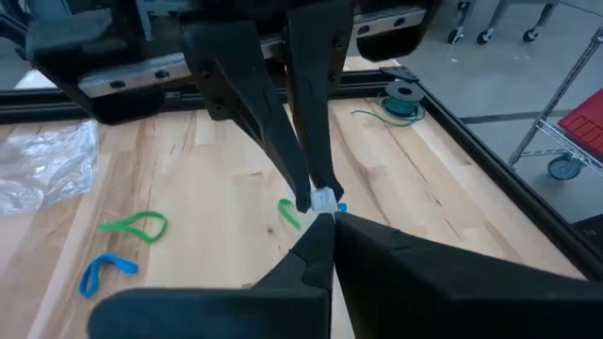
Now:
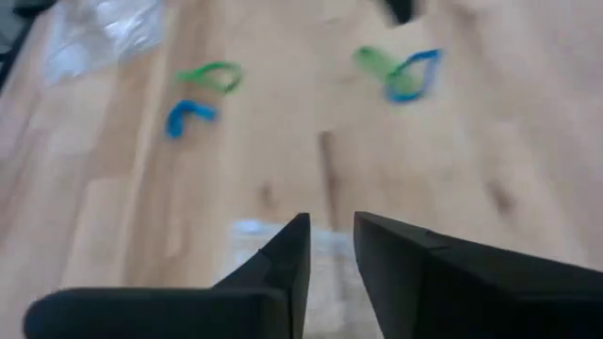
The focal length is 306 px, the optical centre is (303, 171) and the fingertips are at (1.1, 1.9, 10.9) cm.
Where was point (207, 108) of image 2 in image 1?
[129, 263]
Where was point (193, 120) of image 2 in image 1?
[113, 273]
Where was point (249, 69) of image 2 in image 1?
[176, 219]
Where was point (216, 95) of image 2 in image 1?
[140, 246]
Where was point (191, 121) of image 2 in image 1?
[111, 274]
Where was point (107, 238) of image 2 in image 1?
out of view
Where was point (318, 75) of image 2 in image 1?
[242, 226]
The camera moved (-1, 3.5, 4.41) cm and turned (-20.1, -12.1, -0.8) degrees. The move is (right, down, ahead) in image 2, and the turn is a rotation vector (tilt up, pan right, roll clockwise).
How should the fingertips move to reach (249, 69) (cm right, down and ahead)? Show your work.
Match in image 1: (176, 219)
Lens distortion: small
With the camera's turn undone = (176, 219) rotated by (20.1, 12.1, 0.8) degrees = (247, 109)
Parallax in y = 109 - 69 = 40 px
Pixels from centre = 109 - 171 = -62 px
Depth = (focal length × move down - pixels from centre × move ahead) / parallax = (306 × 3.5 - (-62) × 4.41) / 40 = (1071 - (-273.42)) / 40 = 1344.42 / 40 = 33.6 cm
Right of the camera = (x - centre x) × depth / focal length = (249 - 303) × 33.6 / 306 = -5.9 cm
Down from the camera = (y - centre y) × depth / focal length = (69 - 171) × 33.6 / 306 = -11.2 cm
Offset = (right, down, depth) - fingertips = (-5.9, -11.2, 33.6) - (1.1, 1.9, 10.9) = (-7.0, -13.1, 22.7) cm
Between the fingers? no
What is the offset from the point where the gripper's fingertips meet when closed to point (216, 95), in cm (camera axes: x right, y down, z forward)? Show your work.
Match in image 1: (140, 246)
Lens distortion: small
With the camera's turn undone = (140, 246) rotated by (20.1, 12.1, 0.8) degrees = (218, 133)
Parallax in y = 133 - 95 = 38 px
Pixels from centre = 133 - 171 = -38 px
Depth = (focal length × move down - pixels from centre × move ahead) / parallax = (306 × 3.5 - (-38) × 4.41) / 38 = (1071 - (-167.58)) / 38 = 1238.58 / 38 = 32.6 cm
Right of the camera = (x - centre x) × depth / focal length = (216 - 303) × 32.6 / 306 = -9.3 cm
Down from the camera = (y - centre y) × depth / focal length = (95 - 171) × 32.6 / 306 = -8.1 cm
Offset = (right, down, depth) - fingertips = (-9.3, -8.1, 32.6) - (1.1, 1.9, 10.9) = (-10.4, -10.0, 21.7) cm
Between the fingers? no
